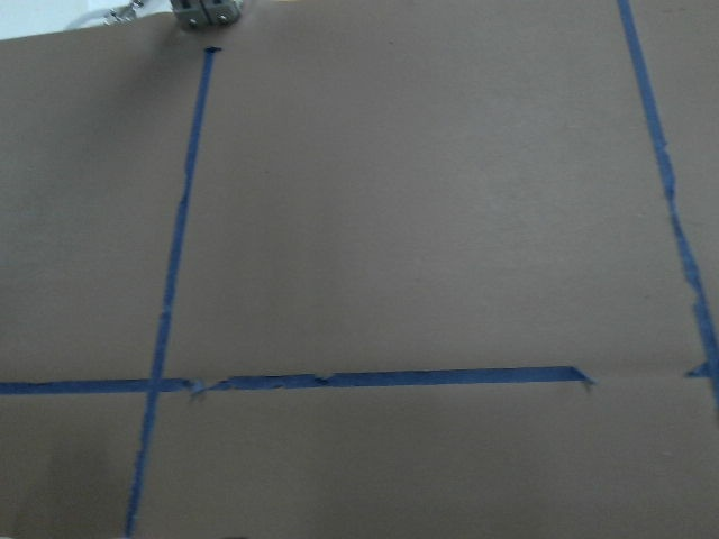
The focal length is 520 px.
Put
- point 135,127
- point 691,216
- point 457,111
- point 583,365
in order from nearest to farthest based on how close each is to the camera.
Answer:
point 583,365 < point 691,216 < point 457,111 < point 135,127

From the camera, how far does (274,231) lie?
413 mm

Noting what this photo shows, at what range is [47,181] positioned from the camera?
1.477ft

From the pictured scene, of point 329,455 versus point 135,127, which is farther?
point 135,127

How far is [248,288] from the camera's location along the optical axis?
40.1cm

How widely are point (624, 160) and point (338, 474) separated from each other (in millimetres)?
315

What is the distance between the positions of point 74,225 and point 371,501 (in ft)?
1.06

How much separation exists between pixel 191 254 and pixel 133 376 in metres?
0.10

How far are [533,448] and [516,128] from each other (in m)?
0.24

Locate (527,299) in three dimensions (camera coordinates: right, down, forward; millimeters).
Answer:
(120, 23, 375)

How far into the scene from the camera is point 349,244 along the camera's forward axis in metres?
0.40

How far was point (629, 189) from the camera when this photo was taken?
0.39 meters

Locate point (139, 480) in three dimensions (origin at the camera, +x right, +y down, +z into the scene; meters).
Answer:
(-0.156, 0.150, 0.366)

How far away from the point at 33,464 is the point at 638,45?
575mm

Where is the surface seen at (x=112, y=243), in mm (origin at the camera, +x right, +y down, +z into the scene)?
(-203, -20, 426)

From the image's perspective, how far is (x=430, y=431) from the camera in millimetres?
355

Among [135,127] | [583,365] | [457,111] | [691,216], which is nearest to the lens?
[583,365]

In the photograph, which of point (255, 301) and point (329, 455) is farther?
point (255, 301)

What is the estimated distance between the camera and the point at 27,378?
15.66 inches

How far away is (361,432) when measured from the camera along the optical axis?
1.182 ft

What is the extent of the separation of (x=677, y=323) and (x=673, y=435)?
0.07 metres

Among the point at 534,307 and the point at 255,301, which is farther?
the point at 255,301

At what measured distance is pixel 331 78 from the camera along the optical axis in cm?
45.1
